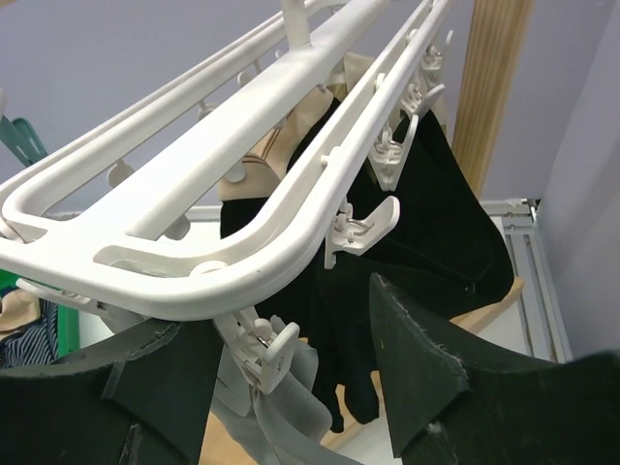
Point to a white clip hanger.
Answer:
(210, 159)

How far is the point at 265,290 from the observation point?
0.347 feet

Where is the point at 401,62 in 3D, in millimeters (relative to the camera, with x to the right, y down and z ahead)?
(47, -91, 200)

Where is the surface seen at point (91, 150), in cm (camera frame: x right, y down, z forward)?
(-10.3, -4.0, 17.8)

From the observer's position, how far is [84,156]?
17.6 cm

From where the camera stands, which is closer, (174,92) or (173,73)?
(174,92)

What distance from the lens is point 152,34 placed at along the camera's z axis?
22.01 inches

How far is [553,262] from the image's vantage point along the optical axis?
62.3 centimetres

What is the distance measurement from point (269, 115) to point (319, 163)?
60 millimetres

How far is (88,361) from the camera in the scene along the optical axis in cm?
7.0

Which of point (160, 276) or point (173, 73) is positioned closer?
point (160, 276)

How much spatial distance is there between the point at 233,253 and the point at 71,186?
10.9cm

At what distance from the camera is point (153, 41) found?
567 mm

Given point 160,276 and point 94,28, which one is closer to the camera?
point 160,276

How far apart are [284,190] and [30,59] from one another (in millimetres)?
731

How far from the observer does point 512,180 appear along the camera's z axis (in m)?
0.67

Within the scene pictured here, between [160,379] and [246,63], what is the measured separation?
0.22 metres

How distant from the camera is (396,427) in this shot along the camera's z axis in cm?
10.3
